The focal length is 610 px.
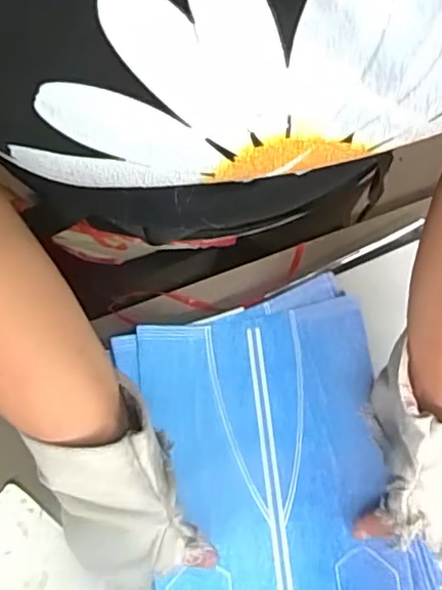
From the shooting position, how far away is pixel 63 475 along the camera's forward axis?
355 mm

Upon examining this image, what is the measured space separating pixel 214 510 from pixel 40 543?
5.57 inches

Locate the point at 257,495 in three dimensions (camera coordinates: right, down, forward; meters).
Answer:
(0.028, 0.155, 0.465)

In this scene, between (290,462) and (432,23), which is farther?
(290,462)

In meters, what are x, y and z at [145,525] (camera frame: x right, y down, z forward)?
(-0.045, 0.140, 0.363)

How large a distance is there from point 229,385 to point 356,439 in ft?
0.366

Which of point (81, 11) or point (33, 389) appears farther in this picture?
point (33, 389)

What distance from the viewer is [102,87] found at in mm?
187

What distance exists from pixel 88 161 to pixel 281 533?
35.1cm

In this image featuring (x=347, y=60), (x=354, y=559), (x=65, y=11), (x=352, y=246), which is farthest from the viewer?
(x=352, y=246)

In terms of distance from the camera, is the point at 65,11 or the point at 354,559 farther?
the point at 354,559

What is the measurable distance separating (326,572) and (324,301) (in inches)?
7.86

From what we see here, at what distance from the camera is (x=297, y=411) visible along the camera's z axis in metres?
0.462

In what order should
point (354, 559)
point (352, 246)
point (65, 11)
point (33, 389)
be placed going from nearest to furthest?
1. point (65, 11)
2. point (33, 389)
3. point (354, 559)
4. point (352, 246)

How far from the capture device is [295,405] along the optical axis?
464mm

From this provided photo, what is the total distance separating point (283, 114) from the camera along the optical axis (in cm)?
20.8

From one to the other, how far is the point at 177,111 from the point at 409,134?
0.272 feet

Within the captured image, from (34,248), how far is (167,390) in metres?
0.168

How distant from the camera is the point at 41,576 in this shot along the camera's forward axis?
47.0 cm

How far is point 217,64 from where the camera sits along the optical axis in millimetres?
192

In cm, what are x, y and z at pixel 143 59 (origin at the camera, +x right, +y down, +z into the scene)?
(-2.3, -7.0, 18.5)

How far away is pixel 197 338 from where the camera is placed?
49.3 cm

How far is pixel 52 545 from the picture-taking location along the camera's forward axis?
0.476 metres
